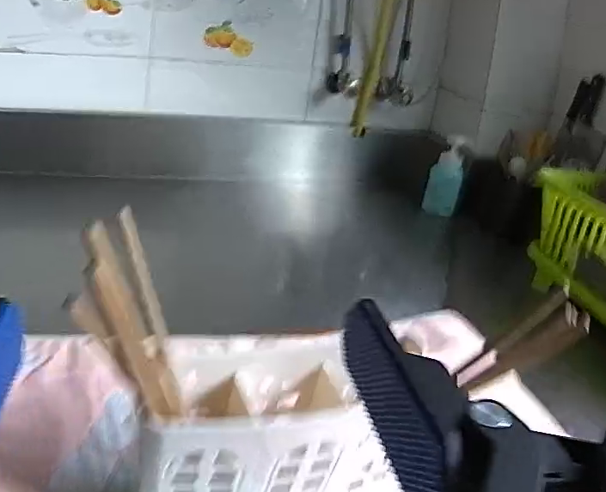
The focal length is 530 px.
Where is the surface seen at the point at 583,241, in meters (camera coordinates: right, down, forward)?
(0.431, 0.009, 0.729)

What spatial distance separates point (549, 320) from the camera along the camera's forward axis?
0.32 m

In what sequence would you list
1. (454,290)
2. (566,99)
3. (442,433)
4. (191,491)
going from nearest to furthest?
(442,433)
(191,491)
(454,290)
(566,99)

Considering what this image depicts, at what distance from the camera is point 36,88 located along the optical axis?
0.85 meters

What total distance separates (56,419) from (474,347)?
1.541ft

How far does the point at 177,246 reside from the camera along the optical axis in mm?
763

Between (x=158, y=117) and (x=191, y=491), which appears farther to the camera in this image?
(x=158, y=117)

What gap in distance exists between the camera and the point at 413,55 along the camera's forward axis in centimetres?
109.7

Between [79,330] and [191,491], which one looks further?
[79,330]

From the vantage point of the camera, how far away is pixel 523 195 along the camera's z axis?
3.246 ft

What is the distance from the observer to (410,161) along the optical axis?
1210 millimetres

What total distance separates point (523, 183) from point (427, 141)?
272mm

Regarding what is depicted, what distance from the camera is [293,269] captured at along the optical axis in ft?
2.52

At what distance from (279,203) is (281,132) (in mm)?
165

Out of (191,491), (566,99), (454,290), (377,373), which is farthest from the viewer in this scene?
(566,99)

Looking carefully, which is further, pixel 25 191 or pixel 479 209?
pixel 479 209

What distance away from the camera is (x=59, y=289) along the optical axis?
23.30 inches

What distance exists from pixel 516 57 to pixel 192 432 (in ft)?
3.42

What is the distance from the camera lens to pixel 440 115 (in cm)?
117.2

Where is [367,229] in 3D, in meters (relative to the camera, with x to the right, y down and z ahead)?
(0.116, -0.027, 0.948)

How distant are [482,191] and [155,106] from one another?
69.5 centimetres

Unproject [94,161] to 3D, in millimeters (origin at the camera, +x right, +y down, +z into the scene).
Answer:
(-393, -156, 938)

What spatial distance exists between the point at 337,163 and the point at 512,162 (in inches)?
15.16
